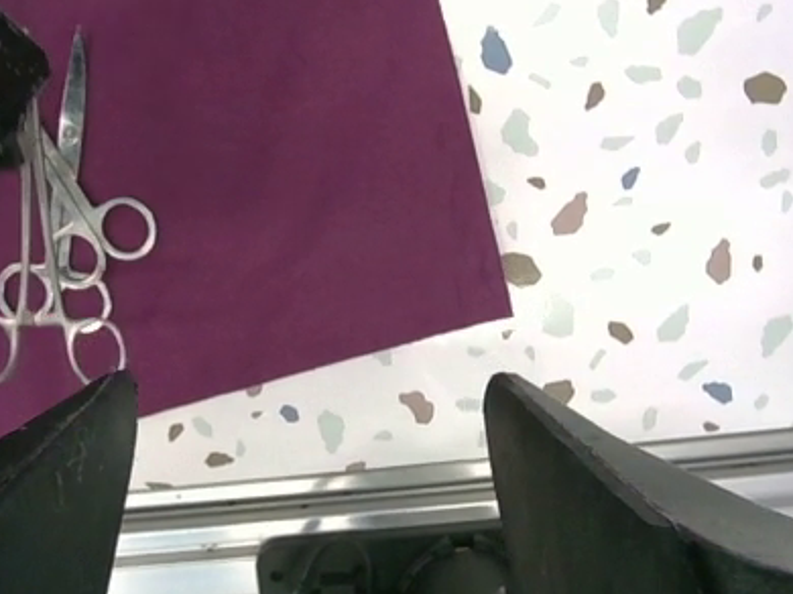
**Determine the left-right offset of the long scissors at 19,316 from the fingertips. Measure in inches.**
5.4 inches left

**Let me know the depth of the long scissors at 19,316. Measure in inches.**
Approx. 14.7 inches

